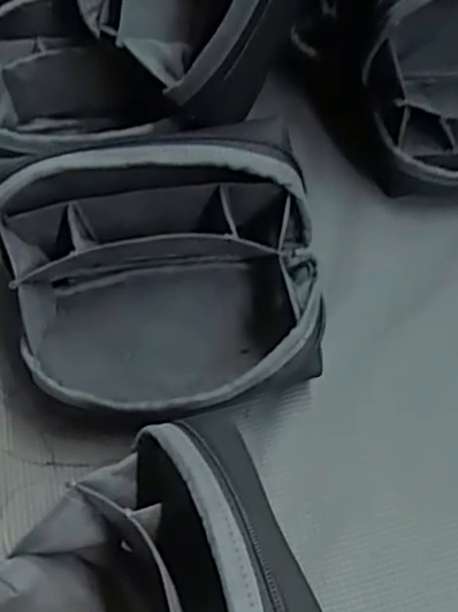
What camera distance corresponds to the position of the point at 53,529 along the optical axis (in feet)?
0.989

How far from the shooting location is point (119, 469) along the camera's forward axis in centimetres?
30.3

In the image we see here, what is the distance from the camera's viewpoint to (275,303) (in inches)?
17.15

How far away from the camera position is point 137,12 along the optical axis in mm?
422

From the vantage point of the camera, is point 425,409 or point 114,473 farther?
point 425,409

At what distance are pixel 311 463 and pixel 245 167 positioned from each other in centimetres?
16.0

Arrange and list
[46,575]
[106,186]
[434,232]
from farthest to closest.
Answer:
[434,232] → [106,186] → [46,575]

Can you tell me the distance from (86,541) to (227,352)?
0.153 metres

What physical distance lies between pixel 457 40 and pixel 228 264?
21.9 centimetres

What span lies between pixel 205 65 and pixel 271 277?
0.120 meters

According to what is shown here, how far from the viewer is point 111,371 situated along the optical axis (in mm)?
425

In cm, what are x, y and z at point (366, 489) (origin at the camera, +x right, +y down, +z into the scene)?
(7.5, 10.0, 38.7)

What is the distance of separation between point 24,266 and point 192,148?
0.110m

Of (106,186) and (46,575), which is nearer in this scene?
(46,575)

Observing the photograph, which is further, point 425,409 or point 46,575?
point 425,409

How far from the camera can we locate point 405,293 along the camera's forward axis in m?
0.455

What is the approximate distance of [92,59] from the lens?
49.8cm

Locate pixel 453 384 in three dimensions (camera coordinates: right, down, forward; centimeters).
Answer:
(13.4, 4.7, 42.5)

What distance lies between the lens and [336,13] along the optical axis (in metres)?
0.479

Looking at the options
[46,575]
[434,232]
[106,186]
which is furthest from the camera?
[434,232]

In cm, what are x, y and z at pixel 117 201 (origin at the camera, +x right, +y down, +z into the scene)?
(-5.9, -5.5, 40.1)

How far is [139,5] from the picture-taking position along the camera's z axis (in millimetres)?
423

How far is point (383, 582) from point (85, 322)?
22.1 cm
